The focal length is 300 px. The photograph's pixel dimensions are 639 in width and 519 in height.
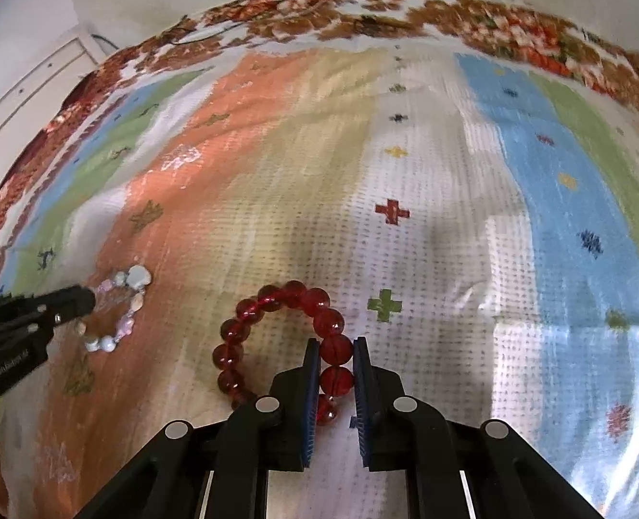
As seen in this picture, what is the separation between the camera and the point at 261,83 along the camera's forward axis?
306 mm

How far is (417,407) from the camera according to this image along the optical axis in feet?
0.23

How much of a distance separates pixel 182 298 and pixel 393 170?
0.509 ft

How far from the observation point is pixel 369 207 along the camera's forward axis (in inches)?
6.74

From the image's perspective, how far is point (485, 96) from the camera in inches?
9.72

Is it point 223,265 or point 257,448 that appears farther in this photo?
point 223,265

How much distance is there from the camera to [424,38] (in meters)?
0.37

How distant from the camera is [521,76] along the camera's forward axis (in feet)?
0.94

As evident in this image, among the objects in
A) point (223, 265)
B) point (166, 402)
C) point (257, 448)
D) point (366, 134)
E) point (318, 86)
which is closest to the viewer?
point (257, 448)

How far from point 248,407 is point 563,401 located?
140mm

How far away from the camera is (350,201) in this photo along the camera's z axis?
0.18 meters

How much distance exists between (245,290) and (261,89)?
25.8cm

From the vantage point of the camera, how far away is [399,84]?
264 mm

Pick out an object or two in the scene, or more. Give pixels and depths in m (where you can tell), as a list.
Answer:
- cloth (533, 204): 0.155 m
- pastel bracelet (133, 284)
- red glass bead bracelet (270, 299)

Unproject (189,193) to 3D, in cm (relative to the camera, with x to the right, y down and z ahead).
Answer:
(-10.3, -5.3, 21.4)

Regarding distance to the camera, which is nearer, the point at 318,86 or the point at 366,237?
the point at 366,237

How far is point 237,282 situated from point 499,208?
161 millimetres

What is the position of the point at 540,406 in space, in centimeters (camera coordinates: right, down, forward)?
(10.1, 6.7, 9.6)
